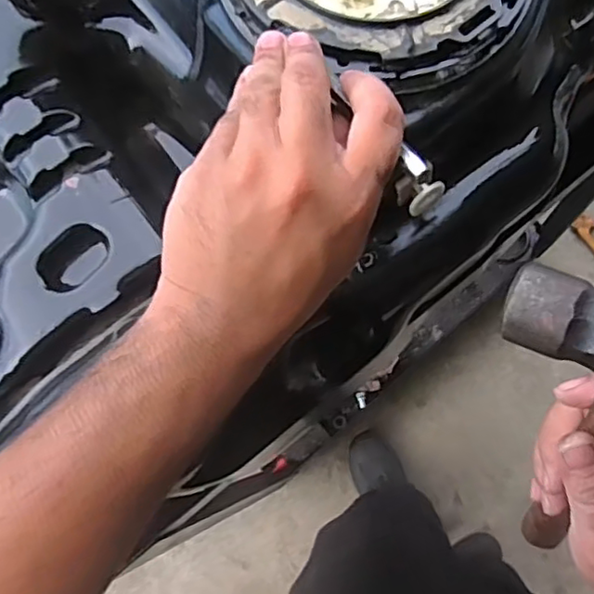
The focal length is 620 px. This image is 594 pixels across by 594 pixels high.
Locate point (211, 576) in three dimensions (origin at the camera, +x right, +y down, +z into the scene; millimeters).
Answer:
(-169, 609, 1433)

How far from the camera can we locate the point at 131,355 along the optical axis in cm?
28.9

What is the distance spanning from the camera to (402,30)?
0.32m

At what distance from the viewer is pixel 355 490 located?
1.42 metres

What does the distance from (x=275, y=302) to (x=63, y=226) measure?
7.36 inches

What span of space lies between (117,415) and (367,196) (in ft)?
0.46

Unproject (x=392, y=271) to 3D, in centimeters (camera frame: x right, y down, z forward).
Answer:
(6.9, -1.8, 43.6)

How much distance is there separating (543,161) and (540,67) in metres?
0.07

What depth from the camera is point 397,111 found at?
262 mm

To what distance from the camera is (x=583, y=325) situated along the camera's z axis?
0.600 feet

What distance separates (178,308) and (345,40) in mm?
162

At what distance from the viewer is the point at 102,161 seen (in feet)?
1.44

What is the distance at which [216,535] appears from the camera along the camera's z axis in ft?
4.72

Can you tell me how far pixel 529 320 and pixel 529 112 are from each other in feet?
0.88

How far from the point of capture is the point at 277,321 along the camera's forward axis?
283mm

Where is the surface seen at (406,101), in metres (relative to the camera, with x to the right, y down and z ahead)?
(0.062, -0.107, 0.335)

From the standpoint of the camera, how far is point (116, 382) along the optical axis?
0.945ft
